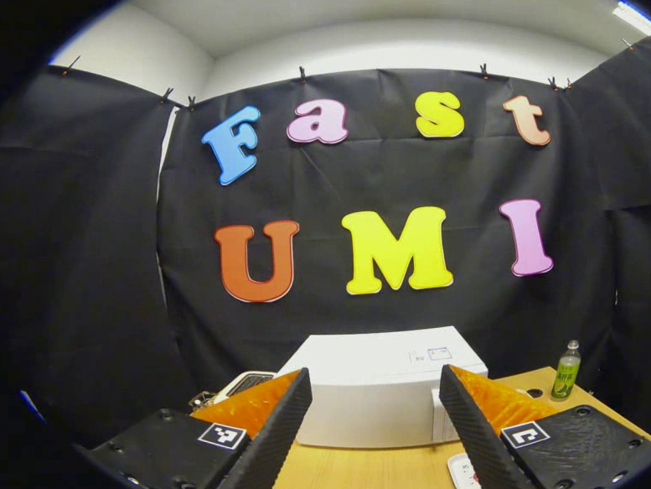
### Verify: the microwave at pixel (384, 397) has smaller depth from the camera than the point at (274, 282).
Yep

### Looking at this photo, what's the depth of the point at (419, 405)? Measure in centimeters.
The point at (419, 405) has a depth from the camera of 37.1 cm.

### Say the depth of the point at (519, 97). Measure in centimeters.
Seen from the camera, the point at (519, 97) lies at a depth of 71.3 cm.

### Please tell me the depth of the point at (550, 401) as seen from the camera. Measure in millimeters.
From the lens, the point at (550, 401) is about 384 mm away.

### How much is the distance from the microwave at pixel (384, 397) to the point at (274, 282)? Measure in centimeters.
The segment joining the microwave at pixel (384, 397) and the point at (274, 282) has a length of 55.5 cm.

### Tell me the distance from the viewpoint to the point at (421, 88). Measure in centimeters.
The point at (421, 88) has a depth from the camera of 82.6 cm.

